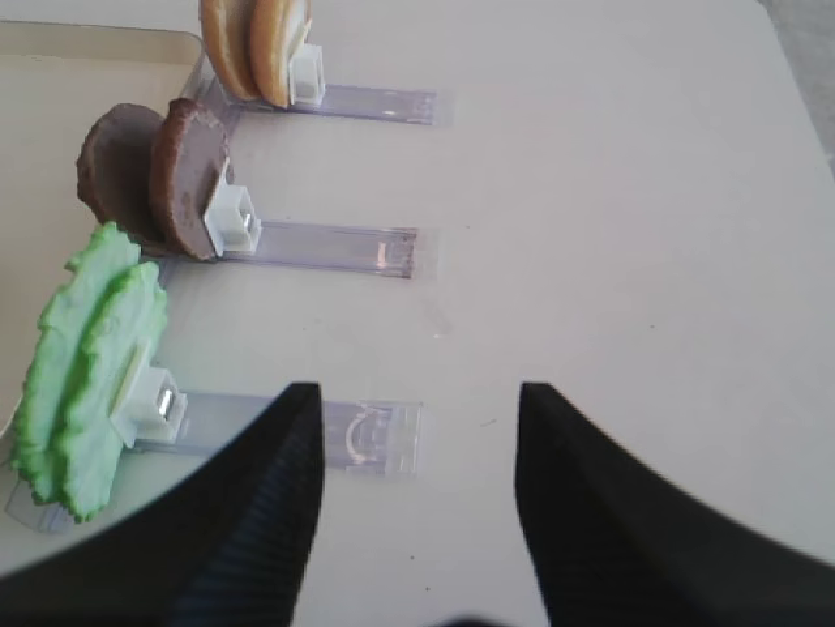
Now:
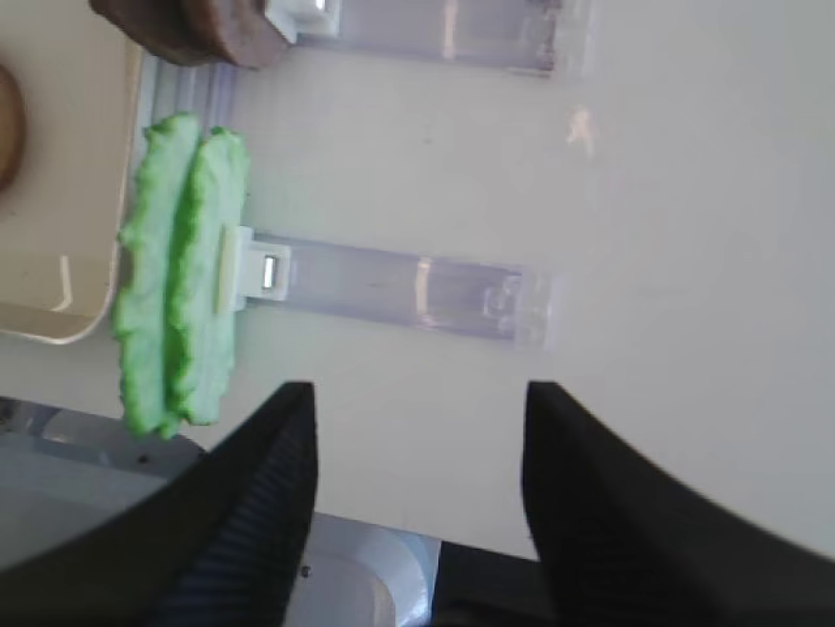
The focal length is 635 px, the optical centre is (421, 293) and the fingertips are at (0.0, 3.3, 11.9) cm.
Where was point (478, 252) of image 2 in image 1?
[354, 395]
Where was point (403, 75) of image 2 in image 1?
[302, 278]
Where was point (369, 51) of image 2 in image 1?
[278, 264]
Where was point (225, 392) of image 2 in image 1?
[103, 506]
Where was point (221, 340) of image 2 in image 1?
[107, 456]
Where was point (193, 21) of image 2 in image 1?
[152, 197]
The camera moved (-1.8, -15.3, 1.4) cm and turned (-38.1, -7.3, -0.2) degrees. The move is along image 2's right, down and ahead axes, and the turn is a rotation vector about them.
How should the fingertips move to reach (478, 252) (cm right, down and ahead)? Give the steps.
Match in image 1: (354, 395)
Lens distortion: small
With the camera's turn undone = (354, 395) rotated by (38.1, 7.3, 0.2) degrees = (436, -59)
Parallax in y = -59 - 252 = -311 px
Pixels from centre = -59 - 293 = -352 px
Depth = (focal length * move down - pixels from centre * move ahead) / parallax = (635 * (-15.3) - (-352) * 1.4) / (-311) = (-9715.5 - (-492.8)) / (-311) = -9222.7 / (-311) = 29.7 cm
Right of the camera = (x - centre x) * depth / focal length = (478 - 421) * 29.7 / 635 = 2.7 cm
Down from the camera = (y - centre y) * depth / focal length = (252 - 293) * 29.7 / 635 = -1.9 cm
Offset = (right, down, depth) - fingertips = (2.7, -1.9, 29.7) - (0.0, 3.3, 11.9) = (2.7, -5.2, 17.8) cm
Between the fingers? no
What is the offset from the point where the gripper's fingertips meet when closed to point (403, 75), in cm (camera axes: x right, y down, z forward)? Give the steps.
Match in image 1: (302, 278)
Lens distortion: small
With the camera's turn undone = (302, 278) rotated by (38.1, 7.3, 0.2) degrees = (366, -225)
Parallax in y = -225 - 75 = -300 px
Pixels from centre = -225 - 293 = -518 px
Depth = (focal length * move down - pixels from centre * move ahead) / parallax = (635 * (-15.3) - (-518) * 1.4) / (-300) = (-9715.5 - (-725.2)) / (-300) = -8990.3 / (-300) = 30.0 cm
Right of the camera = (x - centre x) * depth / focal length = (403 - 421) * 30.0 / 635 = -0.9 cm
Down from the camera = (y - centre y) * depth / focal length = (75 - 293) * 30.0 / 635 = -10.3 cm
Offset = (right, down, depth) - fingertips = (-0.9, -10.3, 30.0) - (0.0, 3.3, 11.9) = (-0.9, -13.6, 18.1) cm
Between the fingers? no
